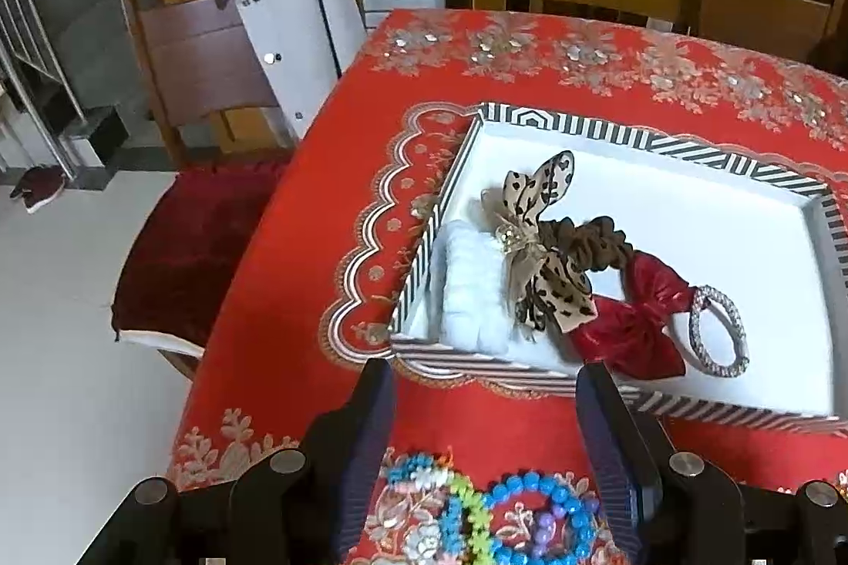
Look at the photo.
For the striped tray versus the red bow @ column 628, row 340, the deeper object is the striped tray.
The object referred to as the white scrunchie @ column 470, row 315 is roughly 78 mm long.
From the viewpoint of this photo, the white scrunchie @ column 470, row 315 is 270 mm away.
